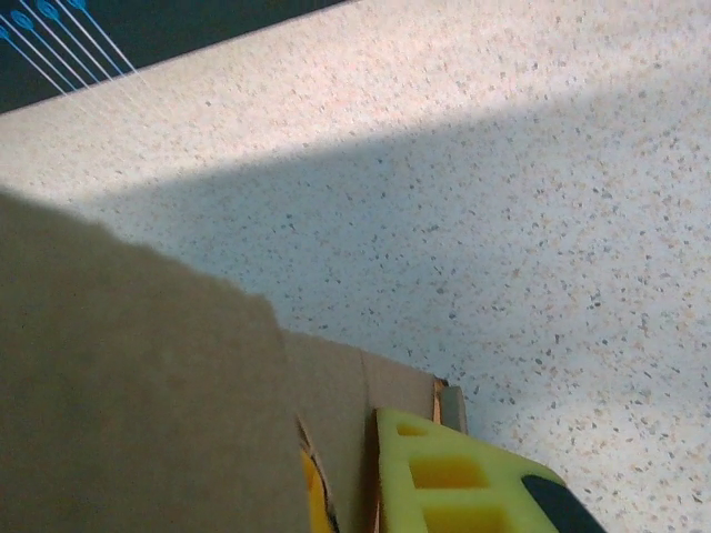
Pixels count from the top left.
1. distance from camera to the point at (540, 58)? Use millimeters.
315 mm
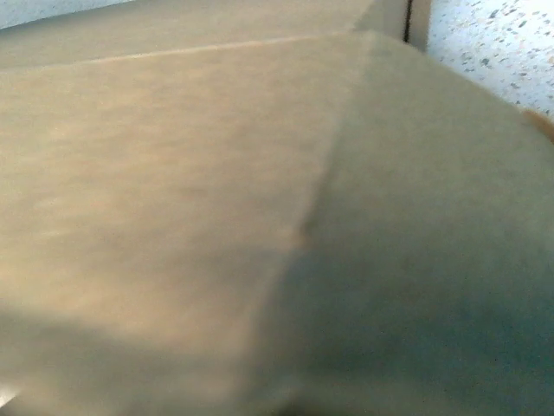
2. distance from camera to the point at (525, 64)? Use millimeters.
174 mm
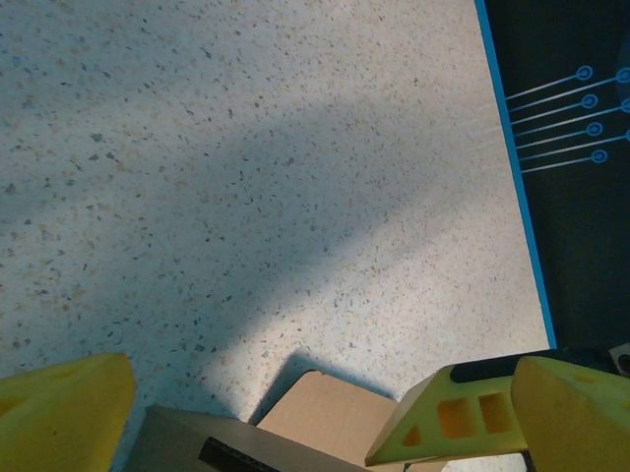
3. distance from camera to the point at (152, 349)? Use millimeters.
169 mm
